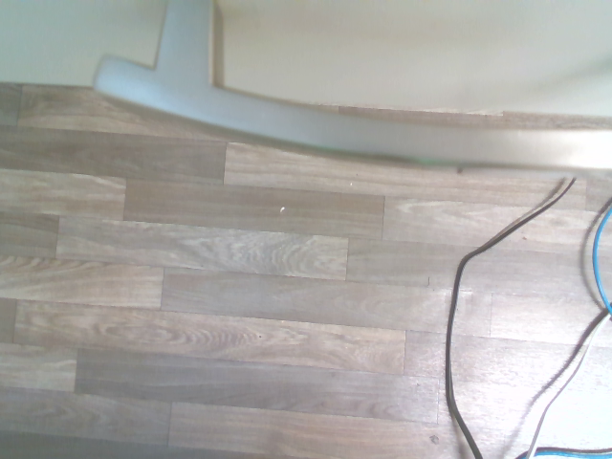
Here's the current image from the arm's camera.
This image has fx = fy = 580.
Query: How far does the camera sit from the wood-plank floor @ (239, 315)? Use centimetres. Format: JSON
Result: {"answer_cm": 88.3}
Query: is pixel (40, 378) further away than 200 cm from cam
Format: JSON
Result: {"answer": false}
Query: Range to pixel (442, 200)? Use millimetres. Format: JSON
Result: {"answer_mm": 876}
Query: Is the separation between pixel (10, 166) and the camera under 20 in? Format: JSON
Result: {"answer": false}
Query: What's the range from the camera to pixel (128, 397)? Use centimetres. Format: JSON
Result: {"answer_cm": 88.8}
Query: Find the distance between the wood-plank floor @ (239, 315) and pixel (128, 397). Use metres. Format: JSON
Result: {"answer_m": 0.210}
